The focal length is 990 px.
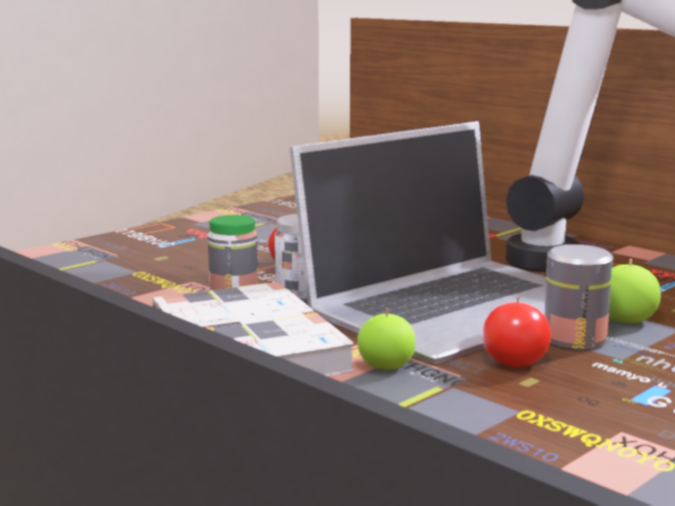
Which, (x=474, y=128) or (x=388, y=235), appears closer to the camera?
(x=388, y=235)

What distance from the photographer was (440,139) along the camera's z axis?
1.401 m

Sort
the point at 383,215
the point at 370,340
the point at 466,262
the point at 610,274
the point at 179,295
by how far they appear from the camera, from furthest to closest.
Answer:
the point at 466,262 → the point at 383,215 → the point at 179,295 → the point at 610,274 → the point at 370,340

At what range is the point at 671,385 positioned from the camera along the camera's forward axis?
106.2 centimetres

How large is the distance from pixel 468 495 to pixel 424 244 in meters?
0.809

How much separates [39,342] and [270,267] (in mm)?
555

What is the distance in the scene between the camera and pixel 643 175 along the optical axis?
5.297ft

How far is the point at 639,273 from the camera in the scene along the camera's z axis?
1221 mm

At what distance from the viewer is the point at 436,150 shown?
4.583 ft

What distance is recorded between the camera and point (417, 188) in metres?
1.377

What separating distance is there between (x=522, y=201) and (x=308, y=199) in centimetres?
36.6

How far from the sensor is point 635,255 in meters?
1.548

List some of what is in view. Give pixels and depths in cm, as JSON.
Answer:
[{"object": "can", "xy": [578, 296], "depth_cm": 113.6}, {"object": "jar", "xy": [232, 252], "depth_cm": 129.8}, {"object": "laptop", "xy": [404, 237], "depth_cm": 136.5}]

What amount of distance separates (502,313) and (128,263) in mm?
650

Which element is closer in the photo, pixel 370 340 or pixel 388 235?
pixel 370 340

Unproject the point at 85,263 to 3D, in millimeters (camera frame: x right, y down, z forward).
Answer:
(-383, 16, 1502)

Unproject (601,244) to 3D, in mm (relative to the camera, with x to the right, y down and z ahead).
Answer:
(427, -14, 1611)

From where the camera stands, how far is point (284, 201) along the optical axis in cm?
191.5
